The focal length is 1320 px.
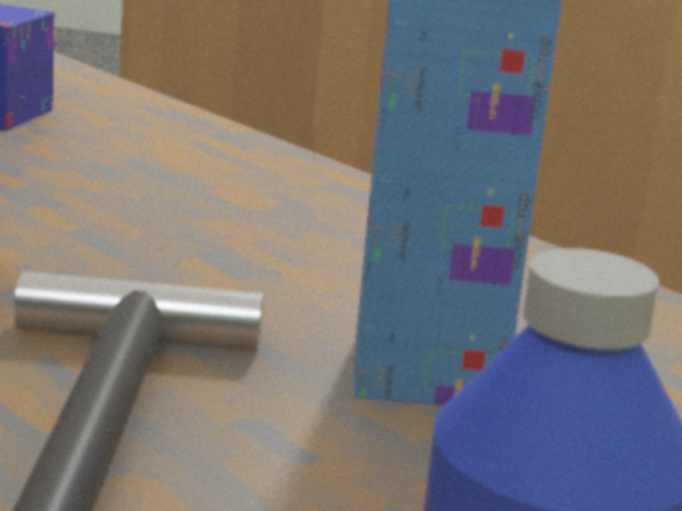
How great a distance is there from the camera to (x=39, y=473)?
0.45 metres

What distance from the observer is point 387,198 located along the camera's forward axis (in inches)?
21.21

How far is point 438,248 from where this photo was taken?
0.55m

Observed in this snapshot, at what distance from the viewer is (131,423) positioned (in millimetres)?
533

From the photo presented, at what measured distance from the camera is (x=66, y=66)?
1092mm

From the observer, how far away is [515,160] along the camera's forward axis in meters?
0.53

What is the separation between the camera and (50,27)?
3.056 feet

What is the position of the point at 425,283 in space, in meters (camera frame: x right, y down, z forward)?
(0.035, 0.012, 0.551)

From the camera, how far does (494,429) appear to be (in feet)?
1.01

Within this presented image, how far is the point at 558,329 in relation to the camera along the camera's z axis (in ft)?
1.00
